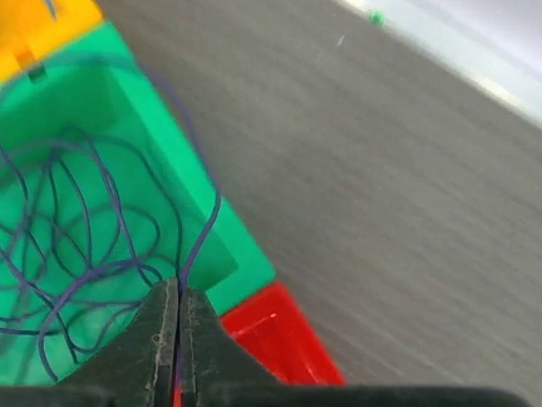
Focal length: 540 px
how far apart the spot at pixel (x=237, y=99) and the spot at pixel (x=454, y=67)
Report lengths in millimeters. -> 122
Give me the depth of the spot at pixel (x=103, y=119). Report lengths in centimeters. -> 26
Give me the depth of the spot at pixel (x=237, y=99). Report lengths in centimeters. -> 30
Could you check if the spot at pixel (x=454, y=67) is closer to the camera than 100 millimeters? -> No
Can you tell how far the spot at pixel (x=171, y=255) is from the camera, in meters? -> 0.27
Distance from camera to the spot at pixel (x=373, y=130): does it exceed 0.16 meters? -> Yes
